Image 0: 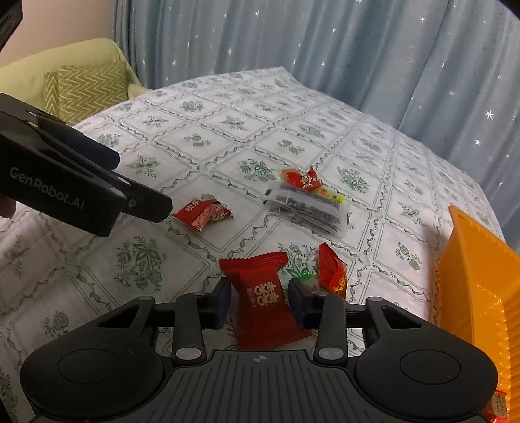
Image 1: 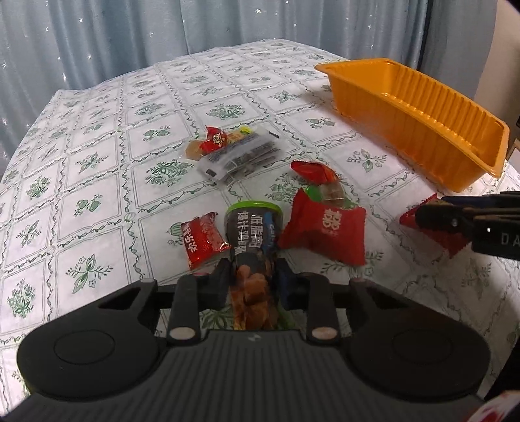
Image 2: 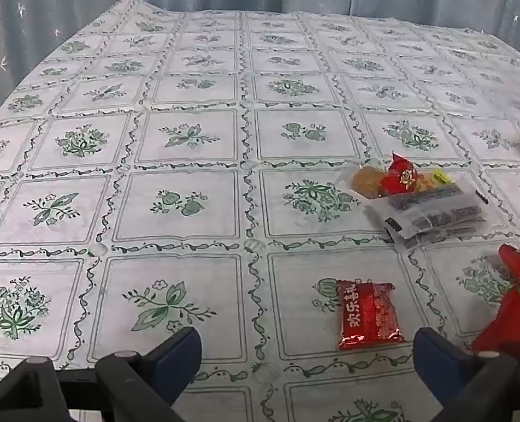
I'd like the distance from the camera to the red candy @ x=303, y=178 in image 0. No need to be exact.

262 millimeters.

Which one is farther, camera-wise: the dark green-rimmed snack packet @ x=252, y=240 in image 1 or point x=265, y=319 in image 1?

The dark green-rimmed snack packet @ x=252, y=240 in image 1.

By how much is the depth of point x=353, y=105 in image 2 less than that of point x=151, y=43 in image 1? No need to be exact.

150 millimeters.

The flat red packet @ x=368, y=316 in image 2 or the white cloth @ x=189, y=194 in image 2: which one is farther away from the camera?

The white cloth.

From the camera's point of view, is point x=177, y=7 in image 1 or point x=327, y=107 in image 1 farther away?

Point x=177, y=7 in image 1.

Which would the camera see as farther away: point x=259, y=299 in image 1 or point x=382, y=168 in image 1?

Point x=382, y=168 in image 1.

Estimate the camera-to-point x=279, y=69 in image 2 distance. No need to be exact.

469 millimeters.

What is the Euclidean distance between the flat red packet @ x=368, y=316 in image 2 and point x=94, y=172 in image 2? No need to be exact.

238 millimeters.

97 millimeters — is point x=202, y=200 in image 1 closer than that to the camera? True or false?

False.

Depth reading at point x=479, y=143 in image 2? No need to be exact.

364 millimeters.

